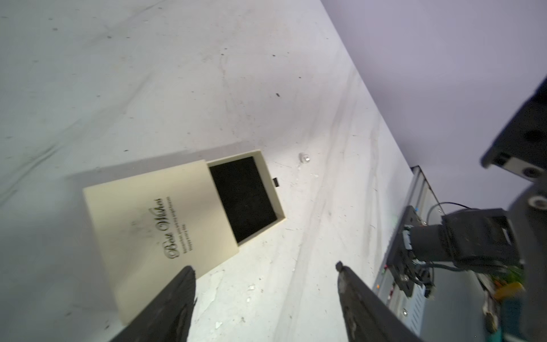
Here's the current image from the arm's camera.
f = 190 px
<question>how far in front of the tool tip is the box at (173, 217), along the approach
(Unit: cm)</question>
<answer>4.7 centimetres</answer>
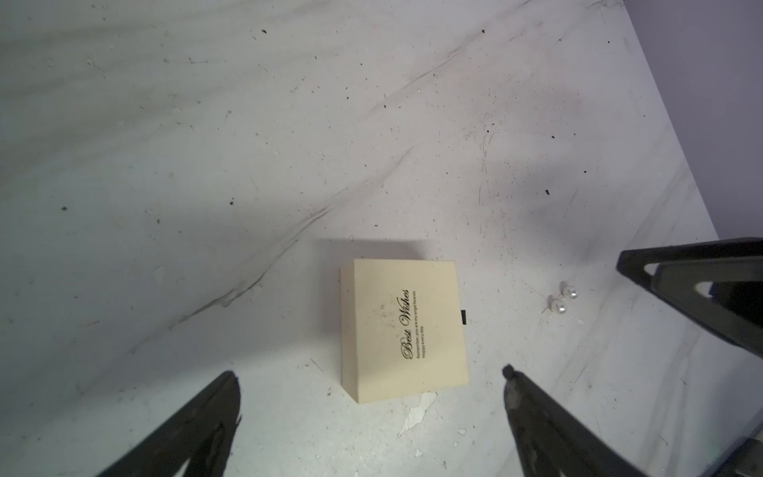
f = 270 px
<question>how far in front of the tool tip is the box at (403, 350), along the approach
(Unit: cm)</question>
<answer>5.9 centimetres</answer>
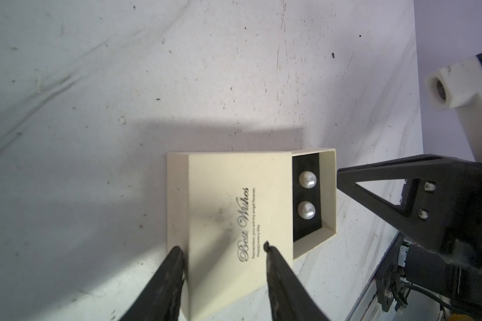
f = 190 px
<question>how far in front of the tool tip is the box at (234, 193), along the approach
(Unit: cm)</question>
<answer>2.4 centimetres</answer>
